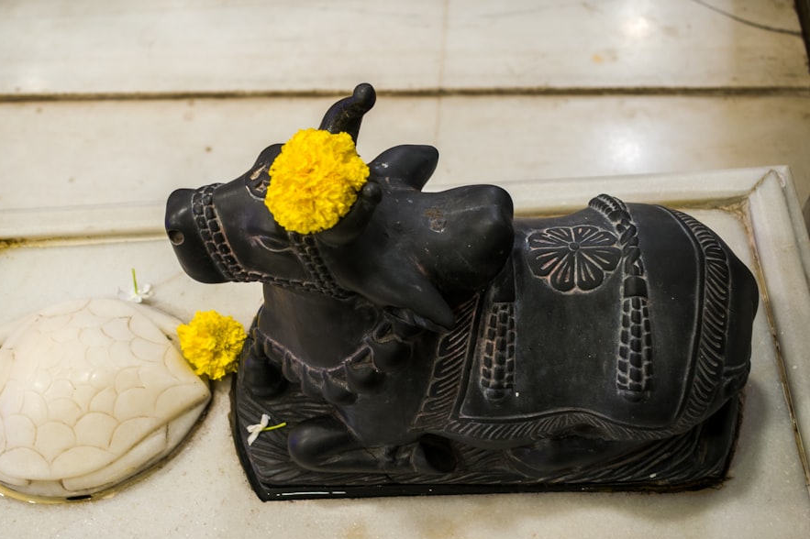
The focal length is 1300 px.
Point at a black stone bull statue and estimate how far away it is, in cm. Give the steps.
Location: (473, 336)
Opposite edges: (184, 268), (744, 373)
Size in pixels = sqrt((744 - 184)**2 + (373 - 268)**2) = 570 px
True size ~ 33.1 cm
Depth = focal length * true size / size in pixels = 1300 * 33.1 / 570 = 75.5 cm
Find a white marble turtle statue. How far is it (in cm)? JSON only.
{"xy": [73, 398], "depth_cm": 87.6}
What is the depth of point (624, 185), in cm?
99.0
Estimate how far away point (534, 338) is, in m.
0.756
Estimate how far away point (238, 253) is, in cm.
72.2
